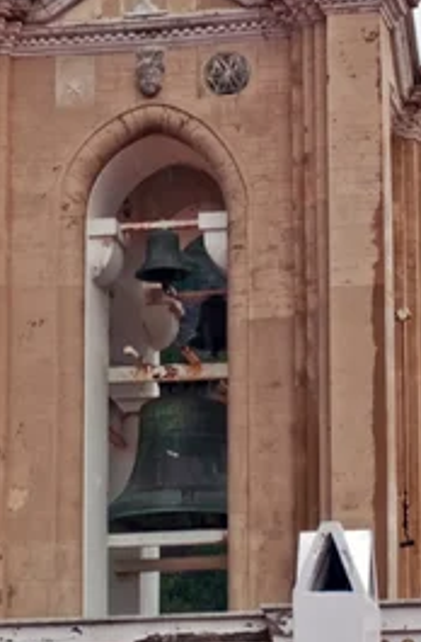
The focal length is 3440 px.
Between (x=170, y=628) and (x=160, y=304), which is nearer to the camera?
(x=170, y=628)

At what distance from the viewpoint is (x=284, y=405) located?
20280mm

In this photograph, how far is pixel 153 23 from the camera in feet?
68.7

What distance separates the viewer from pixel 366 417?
19.9m

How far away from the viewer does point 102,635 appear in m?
18.5

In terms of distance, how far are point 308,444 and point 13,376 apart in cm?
187

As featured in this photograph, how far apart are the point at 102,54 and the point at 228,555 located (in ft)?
10.5

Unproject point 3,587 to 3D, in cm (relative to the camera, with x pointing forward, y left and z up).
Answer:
(2023, 122, -157)

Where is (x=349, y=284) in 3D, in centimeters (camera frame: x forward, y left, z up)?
(2004, -81, 21)

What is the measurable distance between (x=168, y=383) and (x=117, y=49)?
2.06 meters

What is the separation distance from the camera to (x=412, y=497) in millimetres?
21299

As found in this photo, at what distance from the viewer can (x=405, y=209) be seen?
21.8 m

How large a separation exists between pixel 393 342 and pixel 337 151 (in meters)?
1.22

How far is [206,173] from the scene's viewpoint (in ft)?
69.7

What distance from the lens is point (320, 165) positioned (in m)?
20.3

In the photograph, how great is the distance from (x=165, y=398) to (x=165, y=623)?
112 inches

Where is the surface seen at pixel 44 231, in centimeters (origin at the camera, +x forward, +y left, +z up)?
(2084, 101, 54)

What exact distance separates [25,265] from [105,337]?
66 cm

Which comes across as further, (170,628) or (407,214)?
(407,214)

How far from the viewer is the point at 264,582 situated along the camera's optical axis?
1995cm
